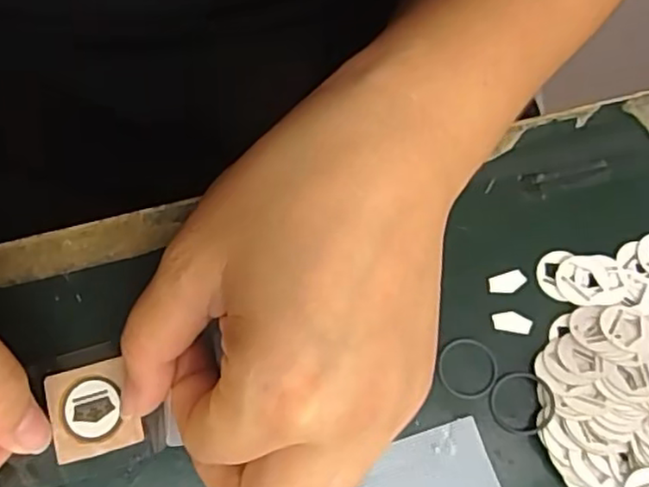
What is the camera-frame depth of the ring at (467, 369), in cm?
22.5
